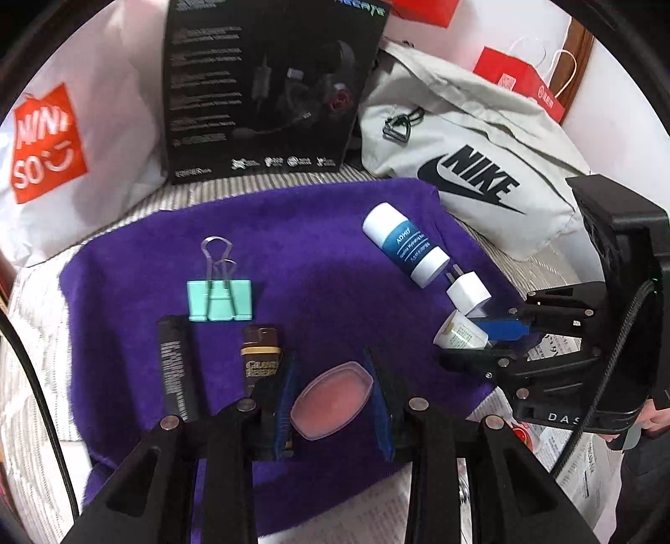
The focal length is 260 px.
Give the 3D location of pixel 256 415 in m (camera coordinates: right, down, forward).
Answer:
(-0.024, 0.040, 0.073)

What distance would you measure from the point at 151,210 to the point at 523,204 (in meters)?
0.418

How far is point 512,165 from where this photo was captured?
22.1cm

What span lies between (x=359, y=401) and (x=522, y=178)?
1.000 ft

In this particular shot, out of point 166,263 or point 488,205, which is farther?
point 488,205

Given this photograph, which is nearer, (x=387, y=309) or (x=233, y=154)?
(x=387, y=309)

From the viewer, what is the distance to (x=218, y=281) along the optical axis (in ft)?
0.491

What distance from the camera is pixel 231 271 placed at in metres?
0.181

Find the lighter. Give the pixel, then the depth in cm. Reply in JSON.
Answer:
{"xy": [261, 356], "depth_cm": 14.1}

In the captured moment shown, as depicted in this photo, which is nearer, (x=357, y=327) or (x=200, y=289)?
(x=200, y=289)

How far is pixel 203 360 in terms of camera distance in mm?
140

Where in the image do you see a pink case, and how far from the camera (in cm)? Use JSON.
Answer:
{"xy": [332, 401], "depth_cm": 10.3}

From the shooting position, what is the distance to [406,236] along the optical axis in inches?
7.81

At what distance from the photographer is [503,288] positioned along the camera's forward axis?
7.87 inches

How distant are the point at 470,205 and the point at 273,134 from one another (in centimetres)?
24.3

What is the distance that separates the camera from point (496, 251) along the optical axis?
0.964 ft

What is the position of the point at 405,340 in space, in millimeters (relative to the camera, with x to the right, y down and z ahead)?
(54, 36, 179)

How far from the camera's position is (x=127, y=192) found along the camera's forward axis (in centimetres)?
18.0

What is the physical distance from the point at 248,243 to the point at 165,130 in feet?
0.506
